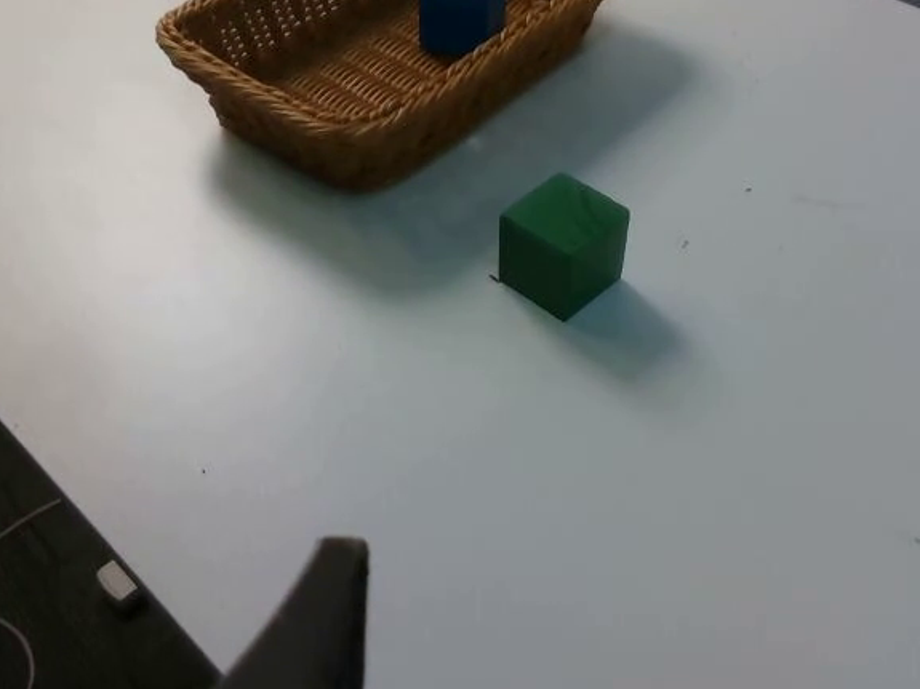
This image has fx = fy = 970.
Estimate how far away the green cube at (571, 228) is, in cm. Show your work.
Actual span ≈ 6.7 cm
Opposite edges: (528, 296), (596, 190)
Span in pixels = √((596 - 528)² + (296 - 190)²) = 126 px
Depth = focal length × actual span / span in pixels = 970 × 6.7 / 126 = 51.6 cm
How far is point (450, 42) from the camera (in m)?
0.676
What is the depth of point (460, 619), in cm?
41.4
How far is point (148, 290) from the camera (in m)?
0.554
